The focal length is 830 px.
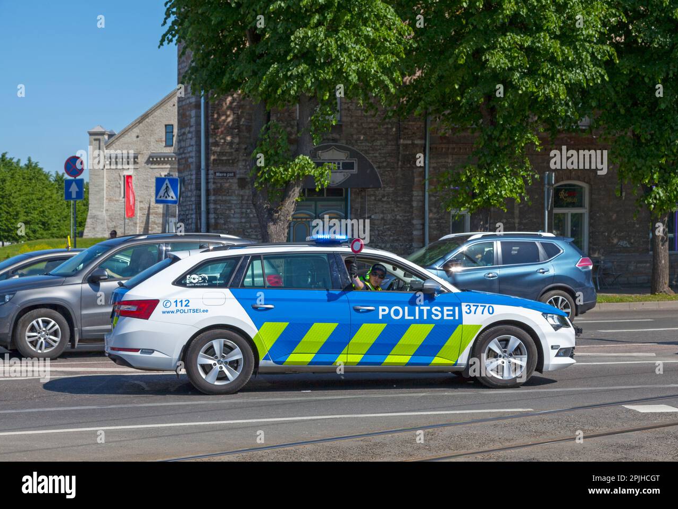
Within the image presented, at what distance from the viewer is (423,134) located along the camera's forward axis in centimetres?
2723

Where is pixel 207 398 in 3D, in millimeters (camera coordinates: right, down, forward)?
(-1440, 1570, 9042)

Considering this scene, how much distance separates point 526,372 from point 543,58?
13216mm

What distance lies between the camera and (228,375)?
359 inches

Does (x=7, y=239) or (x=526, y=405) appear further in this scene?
(x=7, y=239)

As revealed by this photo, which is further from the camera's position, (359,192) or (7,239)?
(7,239)

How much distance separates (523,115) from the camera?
22.1 metres

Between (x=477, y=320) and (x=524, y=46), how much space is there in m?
13.1

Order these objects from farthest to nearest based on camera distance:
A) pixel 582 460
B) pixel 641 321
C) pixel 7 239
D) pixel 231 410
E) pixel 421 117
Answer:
pixel 7 239 > pixel 421 117 > pixel 641 321 > pixel 231 410 > pixel 582 460

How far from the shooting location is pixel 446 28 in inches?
861

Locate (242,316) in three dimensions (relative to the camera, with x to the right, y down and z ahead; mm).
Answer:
(-1056, 676, 9034)

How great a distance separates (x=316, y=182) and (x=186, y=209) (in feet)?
27.0

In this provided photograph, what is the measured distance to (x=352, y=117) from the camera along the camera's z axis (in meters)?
27.1

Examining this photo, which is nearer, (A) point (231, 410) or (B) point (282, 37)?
(A) point (231, 410)

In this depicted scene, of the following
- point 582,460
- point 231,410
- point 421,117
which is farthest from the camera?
point 421,117

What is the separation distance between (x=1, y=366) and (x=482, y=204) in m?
13.8

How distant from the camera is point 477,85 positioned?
21367 mm

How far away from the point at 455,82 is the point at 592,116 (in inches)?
180

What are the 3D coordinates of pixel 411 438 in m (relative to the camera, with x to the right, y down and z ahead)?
(0.62, 1.58, 7.13)

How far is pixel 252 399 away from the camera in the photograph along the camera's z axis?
9033mm

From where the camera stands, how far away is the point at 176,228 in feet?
72.4

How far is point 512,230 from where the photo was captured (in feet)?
92.4

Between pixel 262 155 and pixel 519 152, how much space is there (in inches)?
278
